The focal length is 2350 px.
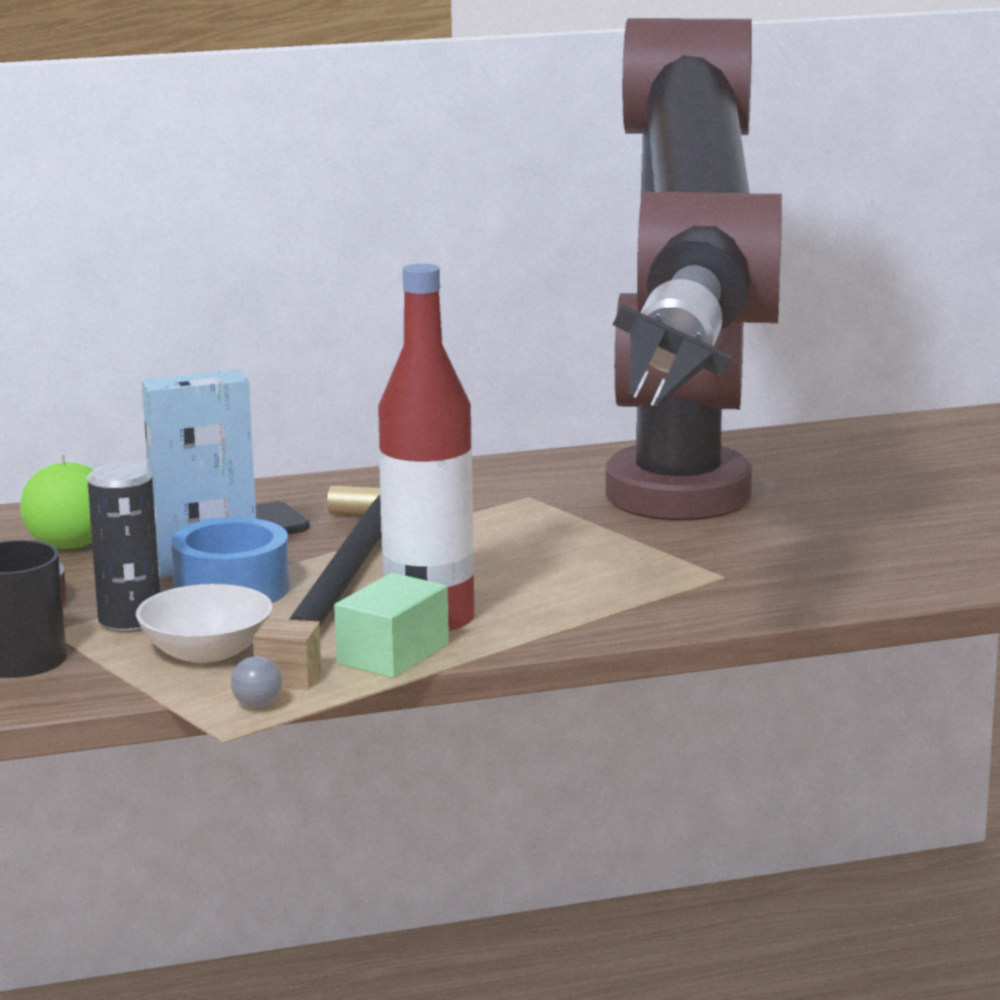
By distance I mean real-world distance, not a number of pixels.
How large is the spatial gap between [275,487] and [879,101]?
791 mm

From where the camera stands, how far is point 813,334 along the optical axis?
102.66 inches

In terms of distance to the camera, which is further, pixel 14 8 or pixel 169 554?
pixel 14 8

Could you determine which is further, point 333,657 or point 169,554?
point 169,554

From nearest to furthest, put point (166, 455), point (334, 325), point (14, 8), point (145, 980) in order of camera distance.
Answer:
point (166, 455)
point (334, 325)
point (145, 980)
point (14, 8)

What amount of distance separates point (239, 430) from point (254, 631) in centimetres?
24.2

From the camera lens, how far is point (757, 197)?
1937mm

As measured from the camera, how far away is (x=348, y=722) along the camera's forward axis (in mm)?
2608

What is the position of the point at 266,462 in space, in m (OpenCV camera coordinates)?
(-0.246, -0.040, 2.482)

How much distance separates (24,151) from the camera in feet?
7.575

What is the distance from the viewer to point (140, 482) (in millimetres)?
1919

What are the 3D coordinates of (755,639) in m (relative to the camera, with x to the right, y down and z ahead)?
(0.211, 0.115, 1.946)

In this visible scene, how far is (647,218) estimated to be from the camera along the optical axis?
6.310 feet

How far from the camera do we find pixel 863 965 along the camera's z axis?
262.7cm

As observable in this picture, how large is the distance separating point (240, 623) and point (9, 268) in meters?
0.587

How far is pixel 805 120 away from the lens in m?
2.522

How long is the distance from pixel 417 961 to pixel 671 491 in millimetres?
744
